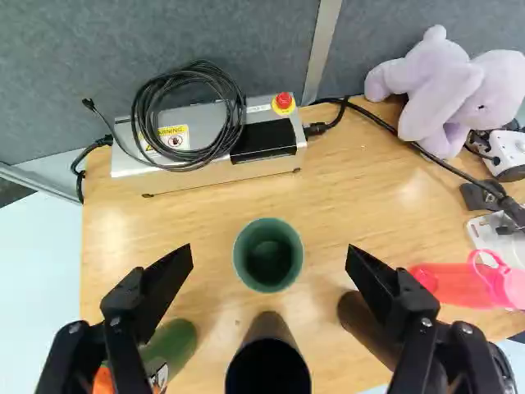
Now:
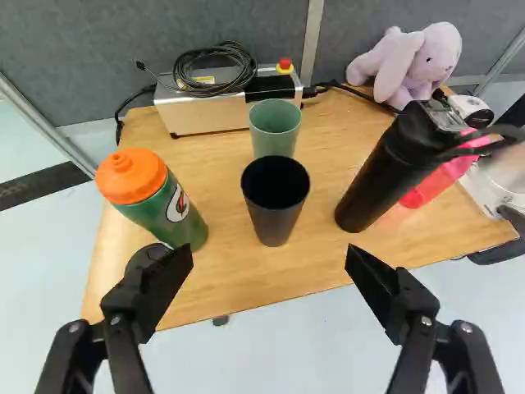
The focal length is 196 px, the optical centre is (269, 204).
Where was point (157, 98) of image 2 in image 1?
[114, 169]
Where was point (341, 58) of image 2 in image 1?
[360, 64]
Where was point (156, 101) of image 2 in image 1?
[112, 173]
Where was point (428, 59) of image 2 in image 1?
[481, 107]
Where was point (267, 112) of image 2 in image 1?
[257, 224]
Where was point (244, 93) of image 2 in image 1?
[228, 156]
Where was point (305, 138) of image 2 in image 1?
[307, 193]
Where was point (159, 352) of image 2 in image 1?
hidden
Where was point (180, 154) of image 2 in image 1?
[157, 222]
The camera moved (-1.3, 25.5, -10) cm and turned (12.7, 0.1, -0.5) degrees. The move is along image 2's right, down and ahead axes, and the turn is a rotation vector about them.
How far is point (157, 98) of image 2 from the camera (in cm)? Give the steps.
In image 1: (114, 169)
Lens distortion: small
Corrected for the turn = (114, 169) rotated by (-12.7, -0.1, 0.5) degrees = (116, 211)
Disparity in y = 211 - 98 = 113 px
Pixels from centre = 211 - 204 = 7 px
Depth = (focal length · move down - pixels from centre · move ahead) / disparity = (196 · 25.5 - 7 · (-10)) / 113 = (4998 - (-70)) / 113 = 5068 / 113 = 44.8 cm
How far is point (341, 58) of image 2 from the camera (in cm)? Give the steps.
In image 1: (360, 64)
Lens distortion: small
Corrected for the turn = (360, 64) rotated by (-12.7, -0.1, 0.5) degrees = (350, 122)
Disparity in y = 122 - 58 = 64 px
Pixels from centre = 122 - 204 = -82 px
Depth = (focal length · move down - pixels from centre · move ahead) / disparity = (196 · 25.5 - (-82) · (-10)) / 64 = (4998 - 820) / 64 = 4178 / 64 = 65.3 cm
